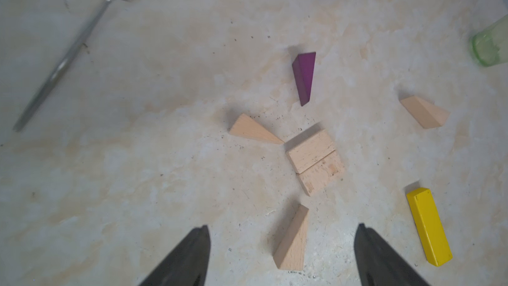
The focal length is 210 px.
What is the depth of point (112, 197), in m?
0.22
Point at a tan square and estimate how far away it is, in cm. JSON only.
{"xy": [314, 161], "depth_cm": 25.6}
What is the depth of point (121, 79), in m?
0.24
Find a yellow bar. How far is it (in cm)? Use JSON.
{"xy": [429, 225], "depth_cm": 27.8}
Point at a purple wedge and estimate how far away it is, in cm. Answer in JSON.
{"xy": [305, 76], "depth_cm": 25.7}
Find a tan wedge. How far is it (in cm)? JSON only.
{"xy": [292, 237], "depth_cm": 22.7}
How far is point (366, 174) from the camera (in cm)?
28.5
